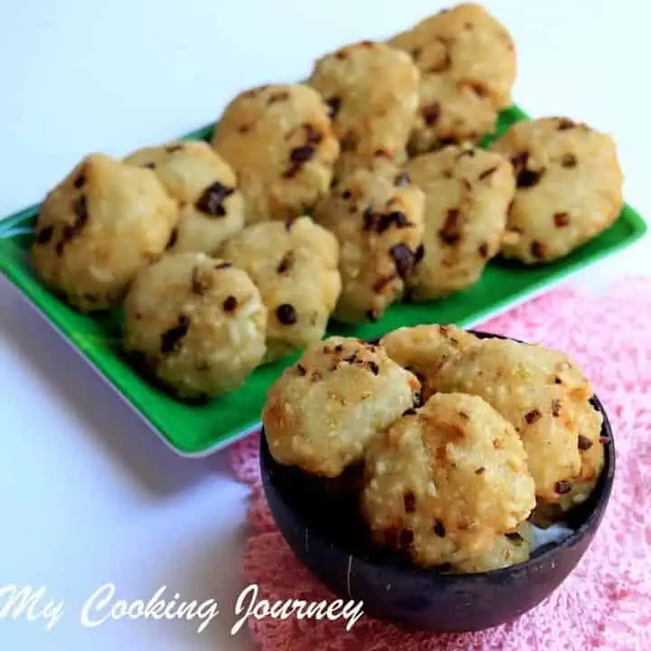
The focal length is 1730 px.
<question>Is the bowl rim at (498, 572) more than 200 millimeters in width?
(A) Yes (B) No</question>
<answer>(B)</answer>
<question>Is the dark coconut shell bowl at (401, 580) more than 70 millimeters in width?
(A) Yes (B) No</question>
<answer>(A)</answer>
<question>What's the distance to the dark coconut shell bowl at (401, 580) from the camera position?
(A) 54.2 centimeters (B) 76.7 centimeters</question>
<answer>(A)</answer>
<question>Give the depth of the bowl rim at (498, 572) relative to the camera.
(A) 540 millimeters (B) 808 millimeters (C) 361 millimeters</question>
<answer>(A)</answer>
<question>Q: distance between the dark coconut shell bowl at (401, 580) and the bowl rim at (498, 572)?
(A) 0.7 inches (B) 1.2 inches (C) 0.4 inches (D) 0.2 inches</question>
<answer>(B)</answer>
